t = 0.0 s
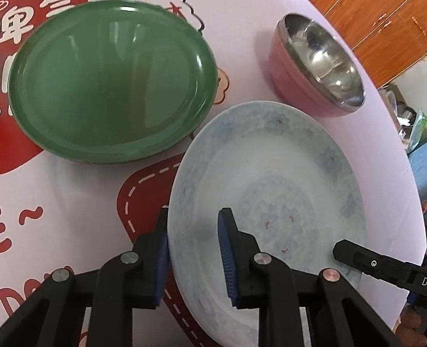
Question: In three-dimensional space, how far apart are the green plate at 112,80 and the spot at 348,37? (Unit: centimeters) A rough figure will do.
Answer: Looks like 181 centimetres.

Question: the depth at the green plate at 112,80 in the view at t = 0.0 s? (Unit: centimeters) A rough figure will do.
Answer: The camera is 16 centimetres from the green plate at 112,80 in the view at t = 0.0 s.

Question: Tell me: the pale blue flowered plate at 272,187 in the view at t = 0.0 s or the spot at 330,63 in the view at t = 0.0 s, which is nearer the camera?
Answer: The pale blue flowered plate at 272,187 in the view at t = 0.0 s is in front.

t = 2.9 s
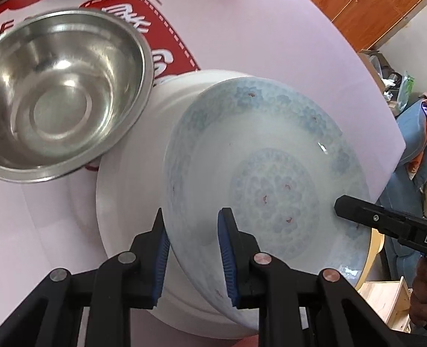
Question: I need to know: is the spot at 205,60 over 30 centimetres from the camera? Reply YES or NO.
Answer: NO

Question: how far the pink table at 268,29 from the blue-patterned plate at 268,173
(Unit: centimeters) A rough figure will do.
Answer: About 25 centimetres, straight-line.

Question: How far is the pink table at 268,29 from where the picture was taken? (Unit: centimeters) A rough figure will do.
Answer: It's about 28 centimetres away.

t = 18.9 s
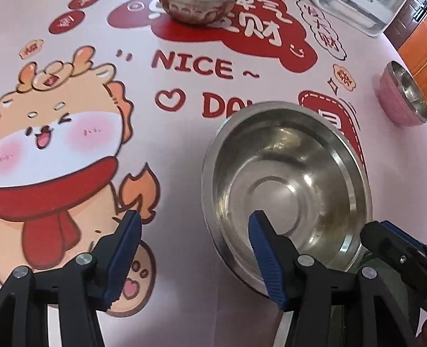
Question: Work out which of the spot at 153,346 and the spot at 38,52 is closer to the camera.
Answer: The spot at 153,346 is nearer.

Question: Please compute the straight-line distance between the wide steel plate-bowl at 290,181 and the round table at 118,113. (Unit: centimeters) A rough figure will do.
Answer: ~17 centimetres

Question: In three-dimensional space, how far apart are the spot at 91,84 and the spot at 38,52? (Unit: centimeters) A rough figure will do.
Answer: They're about 11 centimetres apart.

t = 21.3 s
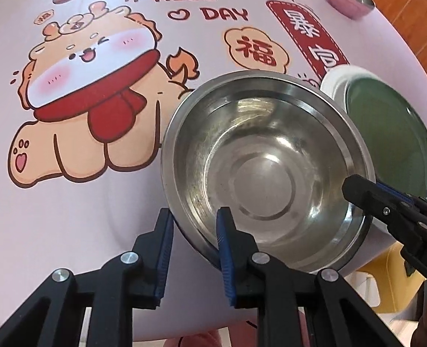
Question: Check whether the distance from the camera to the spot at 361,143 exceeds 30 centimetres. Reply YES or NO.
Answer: NO

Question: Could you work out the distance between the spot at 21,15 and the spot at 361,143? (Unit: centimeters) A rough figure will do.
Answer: About 50 centimetres, straight-line.

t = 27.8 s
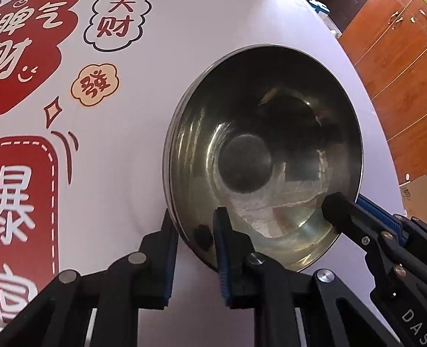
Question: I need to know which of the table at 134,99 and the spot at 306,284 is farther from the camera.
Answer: I think the table at 134,99.

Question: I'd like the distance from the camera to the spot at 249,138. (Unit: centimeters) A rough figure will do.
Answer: Around 15 centimetres.

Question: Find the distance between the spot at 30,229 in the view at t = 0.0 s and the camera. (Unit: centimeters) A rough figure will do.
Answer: About 11 centimetres.

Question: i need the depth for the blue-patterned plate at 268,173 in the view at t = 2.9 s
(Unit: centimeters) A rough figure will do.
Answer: That's 16 centimetres.

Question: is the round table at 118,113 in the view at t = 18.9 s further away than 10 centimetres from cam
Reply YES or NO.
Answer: YES

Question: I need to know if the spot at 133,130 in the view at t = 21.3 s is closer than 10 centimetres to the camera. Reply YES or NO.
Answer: NO

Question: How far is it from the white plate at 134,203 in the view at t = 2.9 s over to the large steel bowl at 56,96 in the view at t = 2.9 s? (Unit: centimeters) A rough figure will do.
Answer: Looks like 12 centimetres.

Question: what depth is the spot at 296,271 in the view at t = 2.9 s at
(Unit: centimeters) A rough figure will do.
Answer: It's about 8 centimetres away.

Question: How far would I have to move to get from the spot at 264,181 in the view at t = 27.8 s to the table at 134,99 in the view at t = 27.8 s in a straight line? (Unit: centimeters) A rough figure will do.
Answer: About 14 centimetres, straight-line.

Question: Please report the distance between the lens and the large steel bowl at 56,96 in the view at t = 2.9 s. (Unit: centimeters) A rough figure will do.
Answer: I'd say 15 centimetres.

